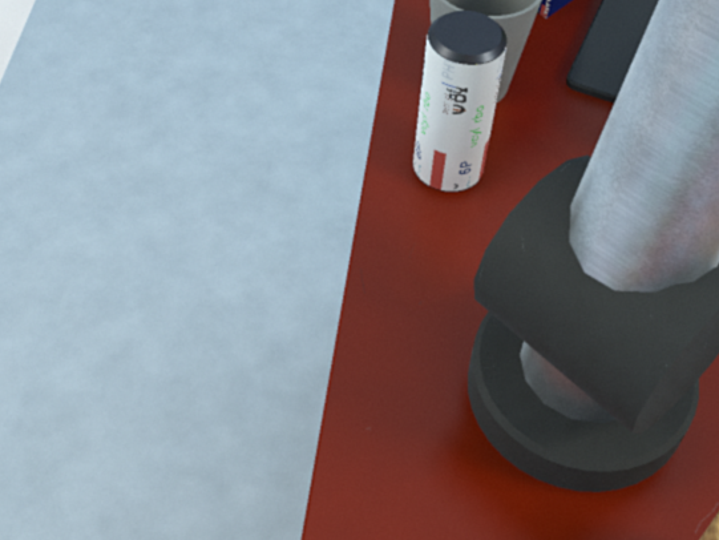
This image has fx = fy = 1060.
Seen from the camera, which is farther off, the can at (457, 99) or the spot at (406, 39)? -> spot at (406, 39)
Tell me which of the spot at (578, 232) and the spot at (491, 407) is more distant from the lens. -> spot at (491, 407)
Is the separation between the spot at (631, 289) and the camera under 400 mm? -> no
The spot at (339, 282) vs the spot at (419, 123): is the first one nearer the camera? -> no
The spot at (456, 180): more than 400 mm from the lens or not? -> yes
